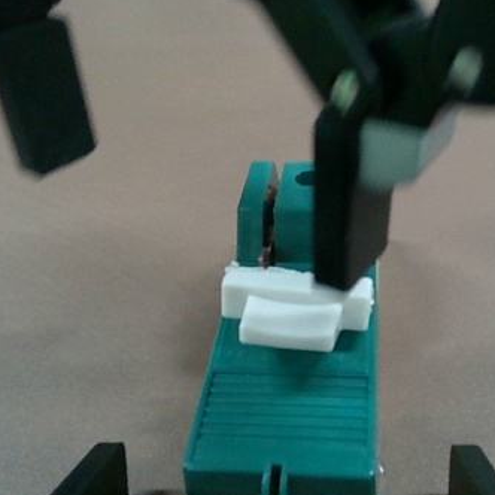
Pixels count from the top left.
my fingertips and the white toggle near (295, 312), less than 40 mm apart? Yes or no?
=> No.
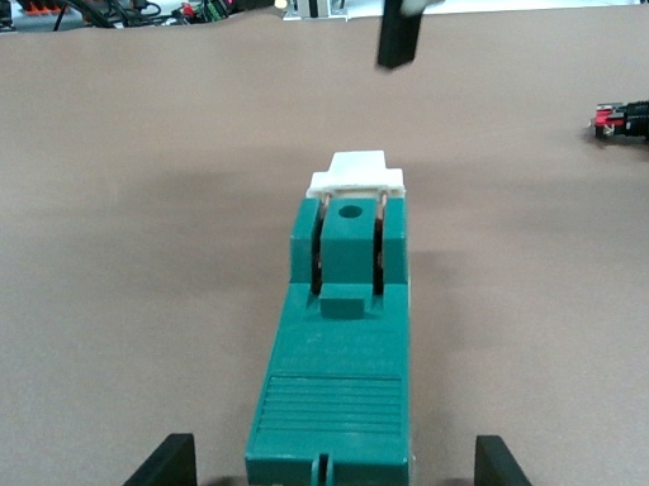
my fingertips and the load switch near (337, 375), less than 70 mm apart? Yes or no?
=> Yes.
